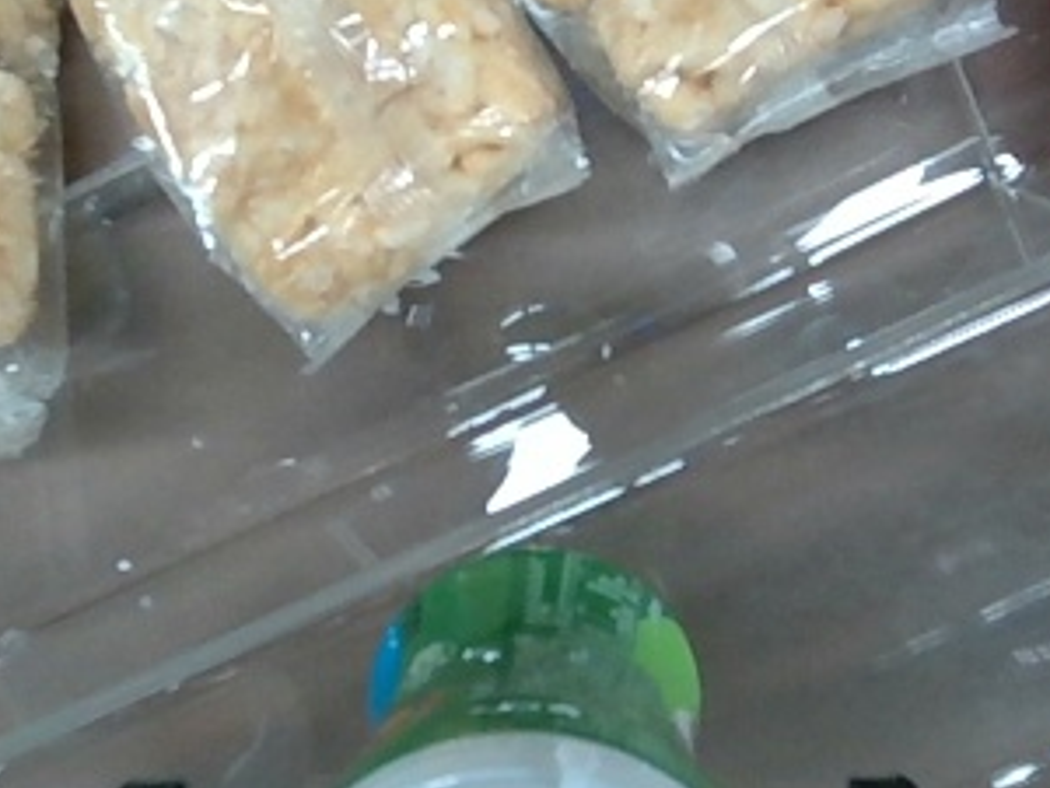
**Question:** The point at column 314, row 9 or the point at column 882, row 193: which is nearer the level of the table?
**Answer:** the point at column 882, row 193

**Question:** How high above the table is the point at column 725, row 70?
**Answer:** approx. 5.6 centimetres

